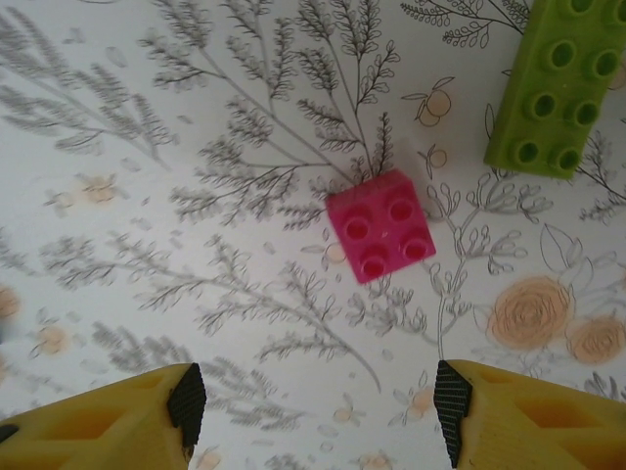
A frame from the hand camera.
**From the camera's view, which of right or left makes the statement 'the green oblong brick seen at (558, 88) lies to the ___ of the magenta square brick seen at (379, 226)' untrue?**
Left.

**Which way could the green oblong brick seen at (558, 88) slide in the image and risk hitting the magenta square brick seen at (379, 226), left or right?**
Left.

